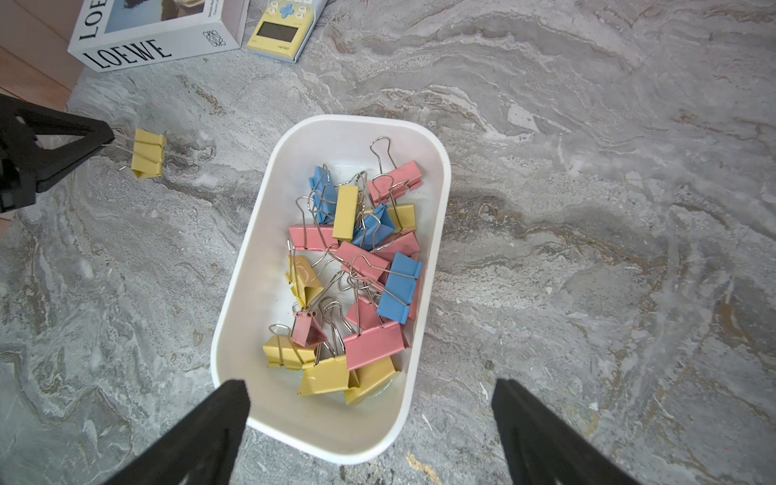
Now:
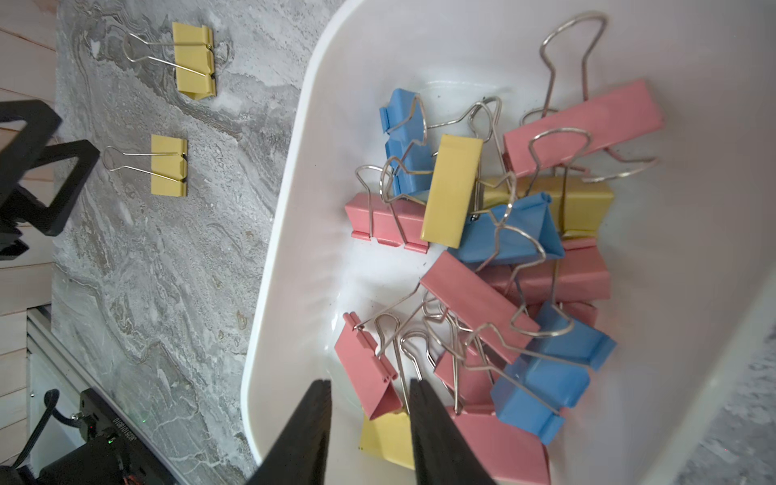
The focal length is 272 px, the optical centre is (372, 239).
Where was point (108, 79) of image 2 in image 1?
[98, 168]
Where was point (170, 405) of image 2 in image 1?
[92, 461]
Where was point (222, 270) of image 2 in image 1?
[184, 298]
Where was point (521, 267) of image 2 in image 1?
[380, 238]
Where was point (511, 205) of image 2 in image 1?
[373, 211]
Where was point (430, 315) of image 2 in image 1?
[342, 289]
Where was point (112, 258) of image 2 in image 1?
[55, 315]
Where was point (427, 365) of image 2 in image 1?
[342, 325]
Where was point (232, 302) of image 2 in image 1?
[190, 324]
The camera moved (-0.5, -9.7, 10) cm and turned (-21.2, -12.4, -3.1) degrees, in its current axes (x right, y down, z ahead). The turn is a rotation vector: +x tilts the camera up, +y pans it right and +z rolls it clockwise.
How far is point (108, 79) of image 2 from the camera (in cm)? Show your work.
In image 1: (98, 168)
Lens distortion: small, but non-square pixels can throw off triangulation
Depth by eye ≈ 30.3 cm
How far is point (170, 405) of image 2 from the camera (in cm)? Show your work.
In image 1: (92, 461)
Lens distortion: small, but non-square pixels can throw off triangulation
Depth by eye ≈ 30.2 cm
